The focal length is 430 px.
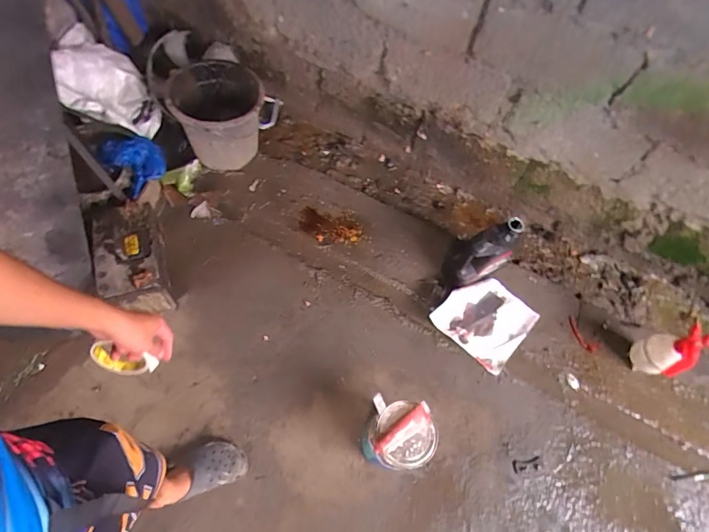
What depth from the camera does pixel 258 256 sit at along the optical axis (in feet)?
4.771

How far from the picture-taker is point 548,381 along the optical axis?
1.347 meters

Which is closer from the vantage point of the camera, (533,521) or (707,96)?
(707,96)

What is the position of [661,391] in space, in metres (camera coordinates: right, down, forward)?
(0.973, 0.399, 1.359)

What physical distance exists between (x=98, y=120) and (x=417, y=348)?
122.2cm

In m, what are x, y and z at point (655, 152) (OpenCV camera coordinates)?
(0.790, -0.299, 1.126)

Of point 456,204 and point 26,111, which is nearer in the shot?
point 26,111

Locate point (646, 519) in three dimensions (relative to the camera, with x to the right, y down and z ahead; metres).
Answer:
(0.811, 0.705, 1.190)

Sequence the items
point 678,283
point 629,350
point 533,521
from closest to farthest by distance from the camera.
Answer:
point 533,521
point 629,350
point 678,283

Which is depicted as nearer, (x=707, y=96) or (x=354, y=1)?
(x=707, y=96)

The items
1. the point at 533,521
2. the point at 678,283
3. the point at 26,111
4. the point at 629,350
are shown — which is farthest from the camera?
the point at 678,283

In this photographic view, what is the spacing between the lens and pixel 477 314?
1.409m

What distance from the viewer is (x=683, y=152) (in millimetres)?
1087

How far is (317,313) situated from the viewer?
4.564ft

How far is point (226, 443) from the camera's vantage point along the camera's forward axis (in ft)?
3.894

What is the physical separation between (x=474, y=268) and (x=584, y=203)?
438 mm

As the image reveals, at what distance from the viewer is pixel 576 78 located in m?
1.052

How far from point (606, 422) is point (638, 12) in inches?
42.99

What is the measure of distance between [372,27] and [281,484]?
1.322m

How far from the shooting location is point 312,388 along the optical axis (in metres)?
1.284

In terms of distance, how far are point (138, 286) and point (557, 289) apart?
1315 millimetres

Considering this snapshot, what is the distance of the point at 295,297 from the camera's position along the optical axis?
55.08 inches

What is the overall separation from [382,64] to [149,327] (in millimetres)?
1086
